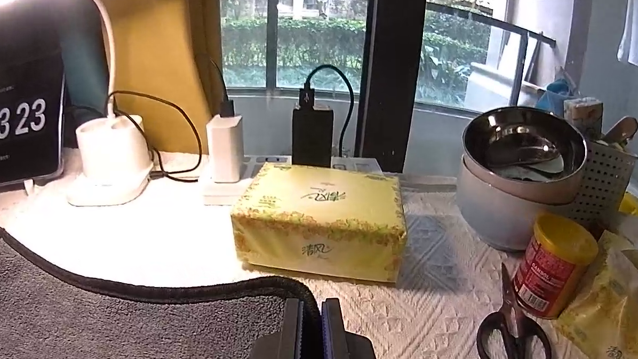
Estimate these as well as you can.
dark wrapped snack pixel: not in the image
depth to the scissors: 180 mm
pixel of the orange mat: not in view
